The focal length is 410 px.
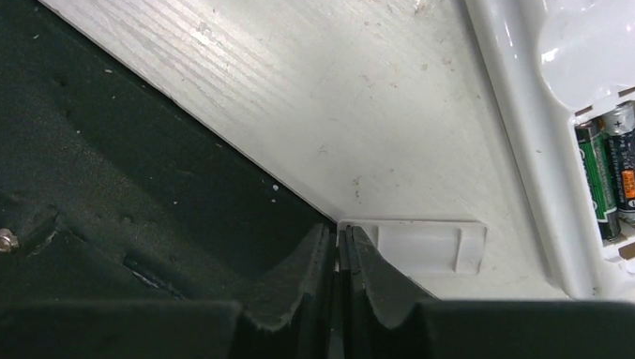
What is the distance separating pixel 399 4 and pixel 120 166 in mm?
107

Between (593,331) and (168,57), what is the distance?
133mm

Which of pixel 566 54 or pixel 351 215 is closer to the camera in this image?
pixel 566 54

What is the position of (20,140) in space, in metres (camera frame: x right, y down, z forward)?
(-0.099, -0.013, 0.141)

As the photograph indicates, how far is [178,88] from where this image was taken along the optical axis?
13.5 cm

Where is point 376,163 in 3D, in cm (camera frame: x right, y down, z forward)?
(2.1, -0.6, 14.3)

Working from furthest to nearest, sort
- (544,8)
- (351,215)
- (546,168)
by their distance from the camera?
(351,215) → (546,168) → (544,8)

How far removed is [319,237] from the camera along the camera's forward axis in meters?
0.129

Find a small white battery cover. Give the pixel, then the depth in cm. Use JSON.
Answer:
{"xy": [423, 246], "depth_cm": 15.4}

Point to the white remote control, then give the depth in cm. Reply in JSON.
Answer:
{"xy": [550, 22], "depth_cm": 10.6}

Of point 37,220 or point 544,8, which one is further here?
point 37,220

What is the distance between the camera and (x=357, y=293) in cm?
9.3

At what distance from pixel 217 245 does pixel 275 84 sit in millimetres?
64

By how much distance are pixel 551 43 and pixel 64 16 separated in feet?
0.471

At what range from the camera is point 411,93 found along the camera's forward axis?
13.4 centimetres

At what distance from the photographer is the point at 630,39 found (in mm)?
106

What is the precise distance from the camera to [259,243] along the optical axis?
15.4 cm

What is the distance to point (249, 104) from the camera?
0.448 ft

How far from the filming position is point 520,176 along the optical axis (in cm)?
14.3
